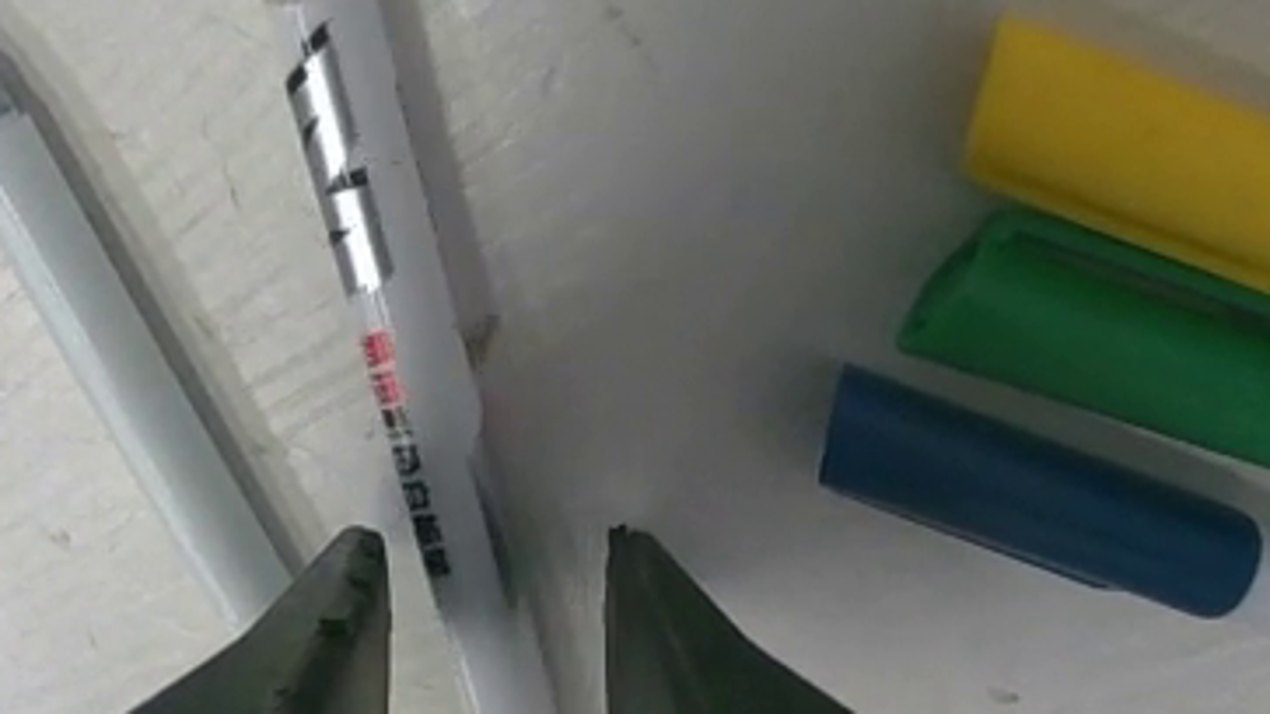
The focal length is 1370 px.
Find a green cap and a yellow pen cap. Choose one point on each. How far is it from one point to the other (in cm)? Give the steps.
Green cap: at (1047, 306), depth ≈ 11.5 cm
Yellow pen cap: at (1086, 138), depth ≈ 10.7 cm
Gap across the image ≈ 1.3 cm
Depth gap = 11.5 − 10.7 = 0.8 cm
Total distance = √(gap across the image² + depth gap²) = √(1.3² + 0.8²) = 1.5 cm
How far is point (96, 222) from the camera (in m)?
0.144
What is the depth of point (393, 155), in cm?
13.0
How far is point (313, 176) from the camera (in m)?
0.132
